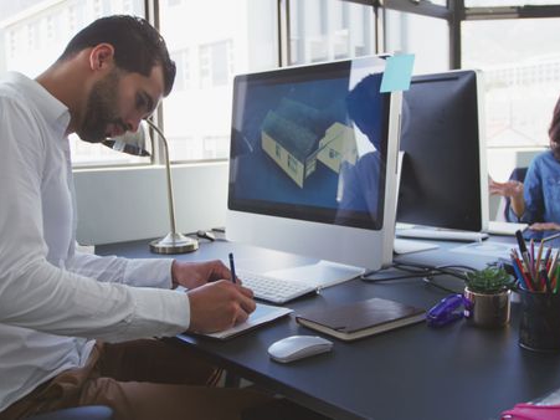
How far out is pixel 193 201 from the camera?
7.09 ft

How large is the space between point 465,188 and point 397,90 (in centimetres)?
44

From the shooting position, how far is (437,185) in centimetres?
155

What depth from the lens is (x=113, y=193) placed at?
1.94 m

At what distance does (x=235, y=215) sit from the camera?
1634mm

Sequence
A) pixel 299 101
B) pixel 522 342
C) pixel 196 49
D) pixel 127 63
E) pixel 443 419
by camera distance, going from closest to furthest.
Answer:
pixel 443 419
pixel 522 342
pixel 127 63
pixel 299 101
pixel 196 49

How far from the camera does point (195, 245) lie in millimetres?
1764

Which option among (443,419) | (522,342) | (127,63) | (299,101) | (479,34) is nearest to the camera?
(443,419)

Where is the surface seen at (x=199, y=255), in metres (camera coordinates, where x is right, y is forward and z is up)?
(-0.23, 1.68, -0.13)

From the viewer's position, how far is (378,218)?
1.20 m

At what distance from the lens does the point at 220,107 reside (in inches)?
96.9

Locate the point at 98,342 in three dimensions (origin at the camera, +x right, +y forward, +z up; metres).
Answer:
(-0.38, 1.22, -0.28)

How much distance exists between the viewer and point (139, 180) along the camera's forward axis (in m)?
2.00

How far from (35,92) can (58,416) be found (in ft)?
1.88

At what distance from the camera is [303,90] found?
141 centimetres

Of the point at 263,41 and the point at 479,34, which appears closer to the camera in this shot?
the point at 263,41

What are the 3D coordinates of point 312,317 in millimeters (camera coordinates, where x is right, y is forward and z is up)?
(54, 983, -180)

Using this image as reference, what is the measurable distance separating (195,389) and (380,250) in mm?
455

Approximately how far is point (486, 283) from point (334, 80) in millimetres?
592

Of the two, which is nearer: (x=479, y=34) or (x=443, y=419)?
(x=443, y=419)

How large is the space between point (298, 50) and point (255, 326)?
206 centimetres

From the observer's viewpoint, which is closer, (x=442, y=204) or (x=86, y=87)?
(x=86, y=87)

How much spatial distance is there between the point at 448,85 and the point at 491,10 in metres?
2.57
